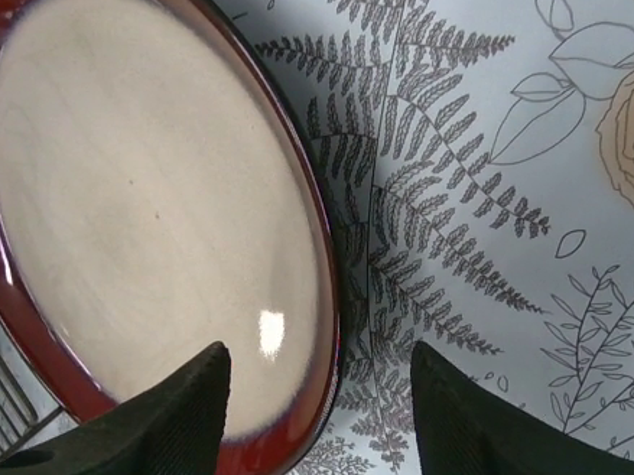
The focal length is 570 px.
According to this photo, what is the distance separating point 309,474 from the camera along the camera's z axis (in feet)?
0.706

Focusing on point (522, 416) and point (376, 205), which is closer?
point (522, 416)

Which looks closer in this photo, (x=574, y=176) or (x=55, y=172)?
(x=574, y=176)

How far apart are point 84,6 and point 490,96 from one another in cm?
13.1

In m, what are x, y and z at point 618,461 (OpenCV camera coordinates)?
(0.041, 0.030, 0.073)

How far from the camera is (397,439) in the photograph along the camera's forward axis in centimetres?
18.6

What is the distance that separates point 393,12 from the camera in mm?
145

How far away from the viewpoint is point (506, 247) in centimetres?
14.7

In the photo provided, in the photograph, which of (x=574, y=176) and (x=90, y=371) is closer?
(x=574, y=176)

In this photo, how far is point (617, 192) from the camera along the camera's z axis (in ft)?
0.423

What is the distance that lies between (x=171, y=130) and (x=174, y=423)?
0.114 m

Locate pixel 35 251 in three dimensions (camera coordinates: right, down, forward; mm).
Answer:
(-127, 7, 256)

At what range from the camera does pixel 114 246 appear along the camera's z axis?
0.225 meters

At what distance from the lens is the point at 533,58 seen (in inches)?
5.14

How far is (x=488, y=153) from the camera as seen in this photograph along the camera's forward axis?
0.467ft

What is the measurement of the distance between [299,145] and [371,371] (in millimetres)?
80

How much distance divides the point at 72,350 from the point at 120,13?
0.154m

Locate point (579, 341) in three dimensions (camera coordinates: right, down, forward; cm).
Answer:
(6.8, 2.7, 14.3)

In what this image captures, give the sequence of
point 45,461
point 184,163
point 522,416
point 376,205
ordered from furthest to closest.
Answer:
point 184,163
point 376,205
point 522,416
point 45,461

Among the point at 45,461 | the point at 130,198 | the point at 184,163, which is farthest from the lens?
the point at 130,198

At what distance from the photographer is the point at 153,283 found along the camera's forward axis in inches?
8.69

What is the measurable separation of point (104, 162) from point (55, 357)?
0.107 m

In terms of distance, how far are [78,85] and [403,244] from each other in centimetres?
12.7
